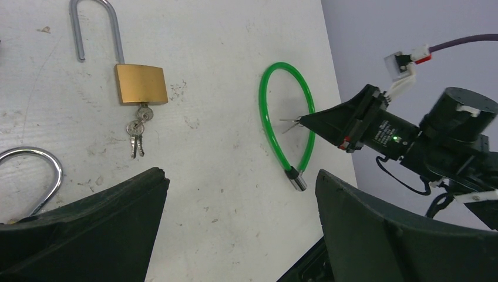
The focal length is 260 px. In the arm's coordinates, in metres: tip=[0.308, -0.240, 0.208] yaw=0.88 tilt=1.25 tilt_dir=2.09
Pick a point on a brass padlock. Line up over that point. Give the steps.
Brass padlock: pixel (140, 81)
Where the gripper would land: (118, 183)
Gap right in the picture ≈ 0.006 m
Gap up in the picture ≈ 0.118 m
Picture right, in the arm's axes = (cos(yaw), sin(yaw)) = (cos(0.88), sin(0.88)) = (0.637, 0.771)
Picture up, in the arm's axes = (-sin(yaw), cos(yaw)) = (-0.771, 0.637)
Move = gap right × picture right + gap up × picture up = 0.006 × (0.637, 0.771) + 0.118 × (-0.771, 0.637) = (-0.087, 0.080) m
Goal = tip + move = (0.308, -0.240) + (-0.087, 0.080) = (0.221, -0.160) m
Length of the move = √((-0.087)² + 0.080²) = 0.118 m
Already lined up (within 0.02 m)? 0.118 ≥ 0.02, so no
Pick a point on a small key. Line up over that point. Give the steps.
Small key: pixel (135, 127)
Where the gripper would land: (118, 183)
Gap right in the picture ≈ 0.011 m
Gap up in the picture ≈ 0.066 m
Picture right, in the arm's axes = (cos(yaw), sin(yaw)) = (cos(0.88), sin(0.88)) = (0.637, 0.771)
Picture up, in the arm's axes = (-sin(yaw), cos(yaw)) = (-0.771, 0.637)
Move = gap right × picture right + gap up × picture up = 0.011 × (0.637, 0.771) + 0.066 × (-0.771, 0.637) = (-0.044, 0.051) m
Goal = tip + move = (0.308, -0.240) + (-0.044, 0.051) = (0.264, -0.189) m
Length of the move = √((-0.044)² + 0.051²) = 0.067 m
Already lined up (within 0.02 m)? 0.067 ≥ 0.02, so no
